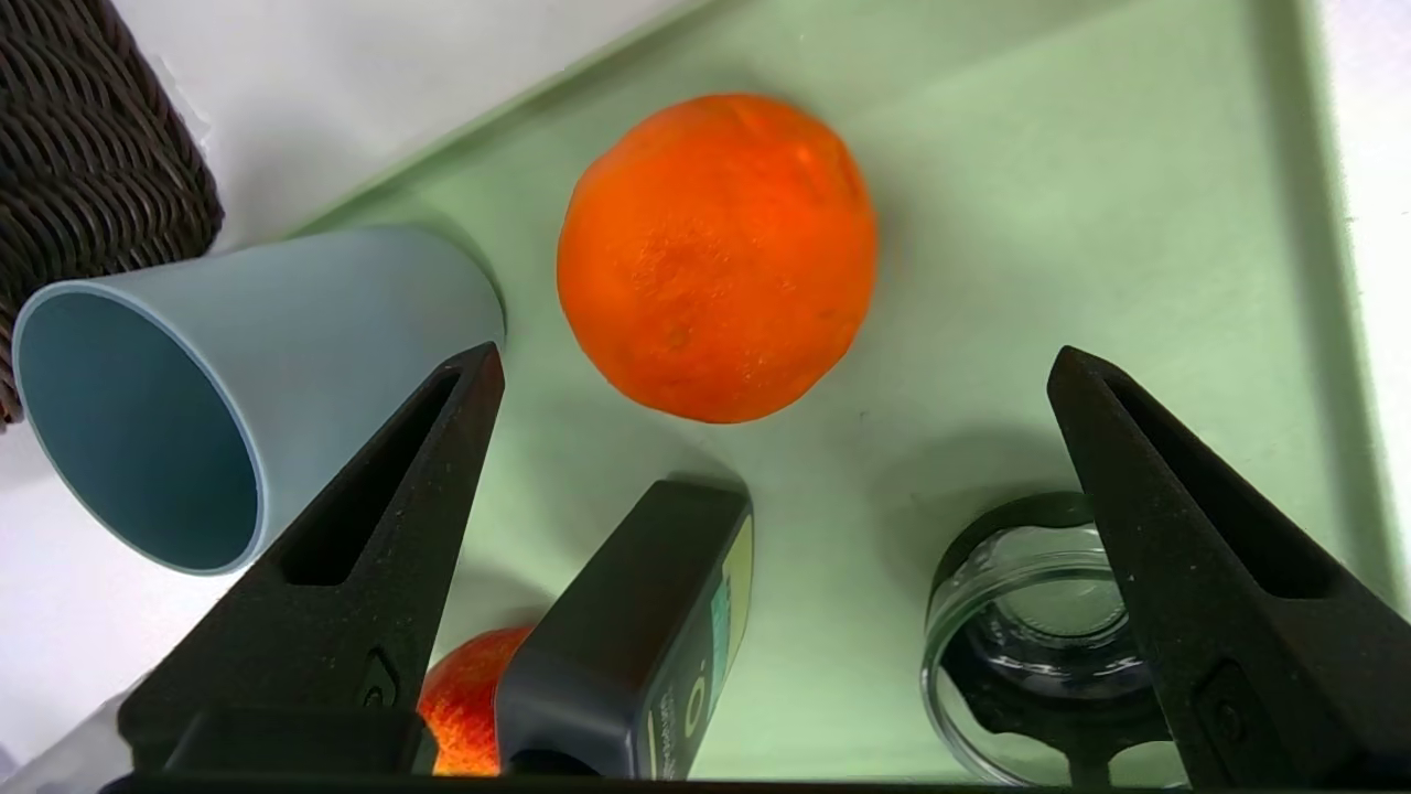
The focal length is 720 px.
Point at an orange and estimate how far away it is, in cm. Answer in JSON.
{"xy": [718, 240], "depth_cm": 14.2}
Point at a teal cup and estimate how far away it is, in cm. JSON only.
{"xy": [217, 371], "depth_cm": 14.4}
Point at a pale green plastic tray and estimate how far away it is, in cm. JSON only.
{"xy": [1085, 136], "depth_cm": 17.7}
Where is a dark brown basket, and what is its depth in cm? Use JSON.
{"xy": [110, 205], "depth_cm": 21.6}
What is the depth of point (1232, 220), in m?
0.17
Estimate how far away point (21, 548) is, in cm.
41.6
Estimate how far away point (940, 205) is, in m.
0.19
